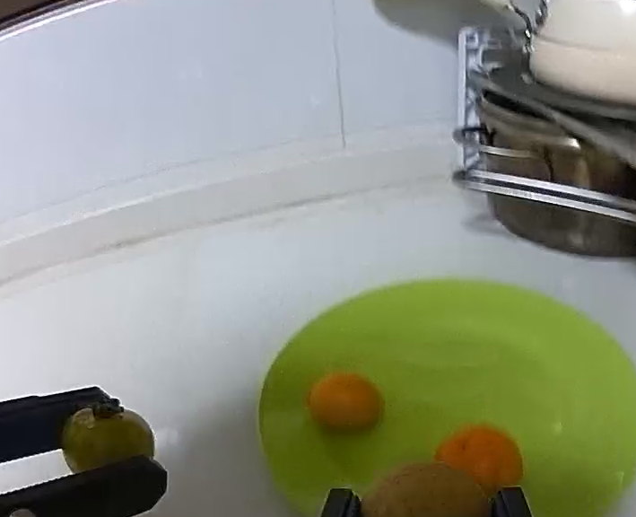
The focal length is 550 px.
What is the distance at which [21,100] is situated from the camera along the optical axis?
1.572 ft

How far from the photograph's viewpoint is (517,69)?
47.1cm

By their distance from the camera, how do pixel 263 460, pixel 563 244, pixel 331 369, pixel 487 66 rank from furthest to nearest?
pixel 487 66 → pixel 563 244 → pixel 331 369 → pixel 263 460

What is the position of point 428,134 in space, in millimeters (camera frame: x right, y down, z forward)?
(113, -135, 576)

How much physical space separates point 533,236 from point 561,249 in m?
0.028

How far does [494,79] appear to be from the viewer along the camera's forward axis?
0.461 meters

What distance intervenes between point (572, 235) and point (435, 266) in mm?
118

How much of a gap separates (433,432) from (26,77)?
48.6cm

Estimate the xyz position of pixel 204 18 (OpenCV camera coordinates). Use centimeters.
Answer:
(-11.4, -22.8, 48.3)

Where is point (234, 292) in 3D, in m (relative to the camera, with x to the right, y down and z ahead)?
(-0.068, 0.026, 0.448)

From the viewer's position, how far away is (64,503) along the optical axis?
12.0 centimetres

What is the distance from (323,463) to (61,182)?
416 mm

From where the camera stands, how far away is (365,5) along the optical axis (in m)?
0.502

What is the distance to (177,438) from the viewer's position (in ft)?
1.042

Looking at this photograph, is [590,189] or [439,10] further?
[439,10]

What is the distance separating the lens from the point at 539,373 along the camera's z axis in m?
0.313

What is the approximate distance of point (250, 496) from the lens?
273 millimetres

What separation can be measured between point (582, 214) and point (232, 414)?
0.302 m

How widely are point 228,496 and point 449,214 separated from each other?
0.346 meters

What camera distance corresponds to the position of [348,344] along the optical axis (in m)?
0.351

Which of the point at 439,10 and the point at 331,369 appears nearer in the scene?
the point at 331,369

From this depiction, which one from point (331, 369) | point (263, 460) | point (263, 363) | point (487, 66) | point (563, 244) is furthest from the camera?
point (487, 66)

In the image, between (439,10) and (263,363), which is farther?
(439,10)
